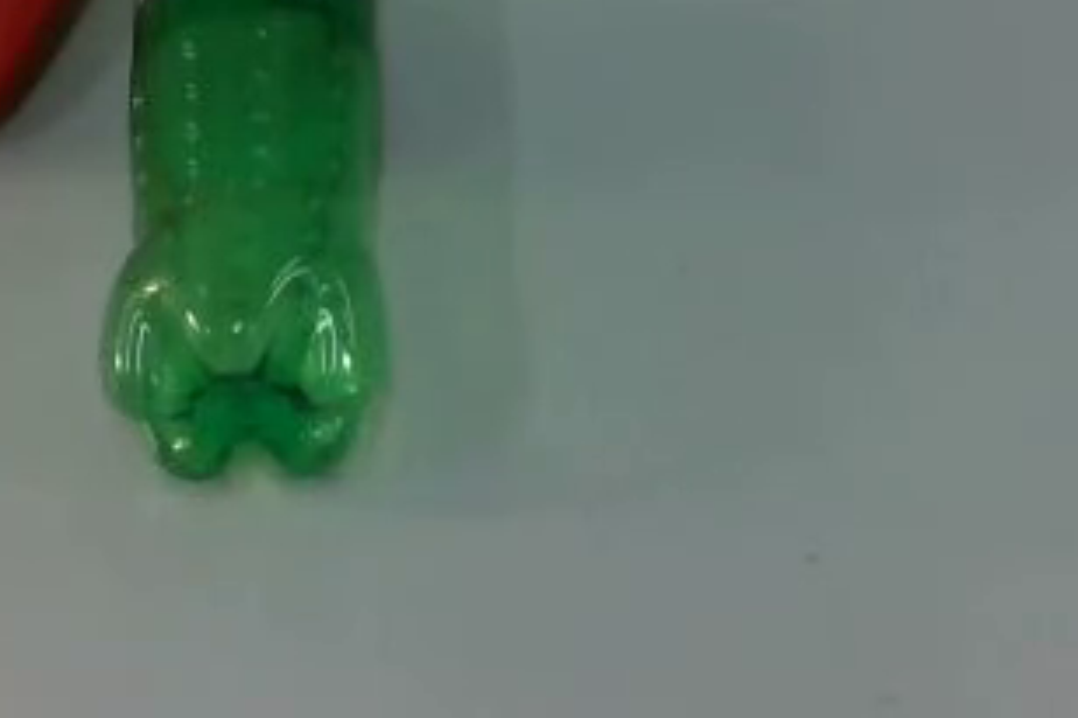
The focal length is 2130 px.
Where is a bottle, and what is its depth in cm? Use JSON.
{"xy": [250, 313], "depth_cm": 45.0}
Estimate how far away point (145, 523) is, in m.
0.474
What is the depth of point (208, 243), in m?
0.459
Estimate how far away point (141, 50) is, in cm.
50.9
